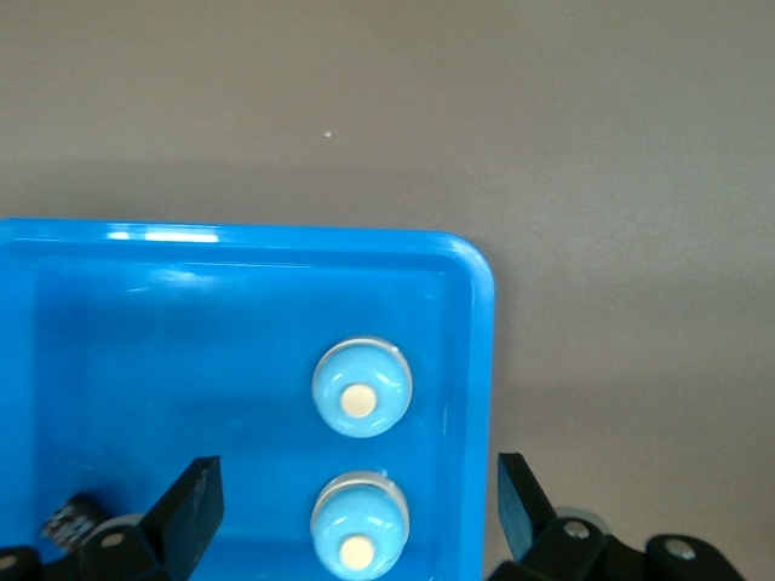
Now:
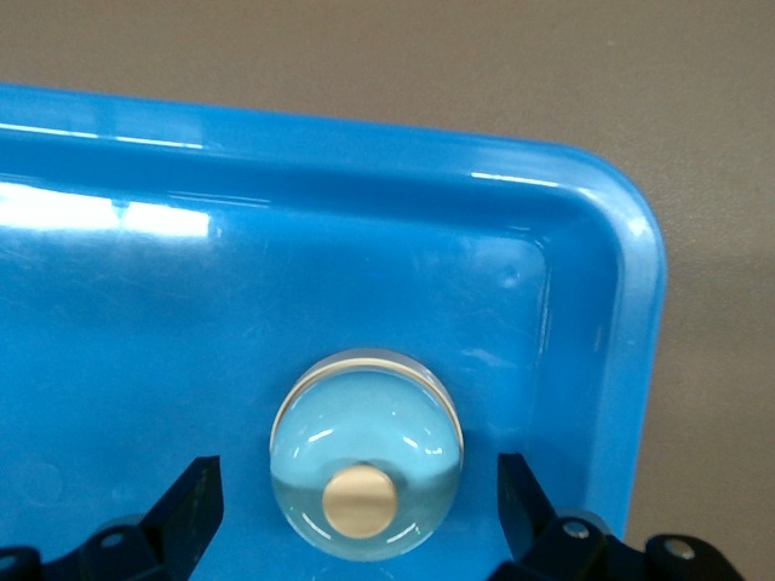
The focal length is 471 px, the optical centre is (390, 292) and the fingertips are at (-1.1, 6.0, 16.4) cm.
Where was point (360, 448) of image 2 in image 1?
[356, 377]
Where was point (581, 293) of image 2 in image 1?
[461, 300]
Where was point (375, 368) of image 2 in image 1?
[363, 343]
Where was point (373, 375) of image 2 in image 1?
[362, 346]
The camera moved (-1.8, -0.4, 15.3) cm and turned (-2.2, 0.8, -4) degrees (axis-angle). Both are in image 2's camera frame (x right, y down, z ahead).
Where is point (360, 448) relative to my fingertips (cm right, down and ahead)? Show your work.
Same point in image 1: (356, 377)
Lens distortion: small
Without the rotation = (356, 377) rotated by (2.2, -0.8, 4) degrees = (344, 356)
Shift in y = 356 - 448 = -92 px
Pixels from centre = 356 - 292 = 64 px
Depth = (focal length · move down - pixels from centre · move ahead) / shift = (471 · (-0.4) - 64 · 15.3) / (-92) = (-188.4 - 979.2) / (-92) = -1167.6 / (-92) = 12.7 cm
Right of the camera = (x - centre x) · depth / focal length = (360 - 390) · 12.7 / 471 = -0.8 cm
Down from the camera = (y - centre y) · depth / focal length = (448 - 292) · 12.7 / 471 = 4.2 cm
Offset = (right, down, depth) - fingertips = (-0.8, 4.2, 12.7) - (-1.1, 6.0, 16.4) = (0.3, -1.8, -3.7) cm
Between the fingers? no
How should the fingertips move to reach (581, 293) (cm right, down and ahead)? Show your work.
Same point in image 1: (461, 300)
Lens distortion: small
Without the rotation = (461, 300) rotated by (2.2, -0.8, 4) degrees = (454, 287)
Shift in x = 454 - 581 = -127 px
Pixels from centre = 454 - 390 = 64 px
Depth = (focal length · move right - pixels from centre · move ahead) / shift = (471 · (-1.8) - 64 · 15.3) / (-127) = (-847.8 - 979.2) / (-127) = -1827 / (-127) = 14.4 cm
Right of the camera = (x - centre x) · depth / focal length = (581 - 390) · 14.4 / 471 = 5.8 cm
Down from the camera = (y - centre y) · depth / focal length = (293 - 292) · 14.4 / 471 = 0.0 cm
Offset = (right, down, depth) - fingertips = (5.8, 0.0, 14.4) - (-1.1, 6.0, 16.4) = (6.9, -6.0, -2.0) cm
Between the fingers? no
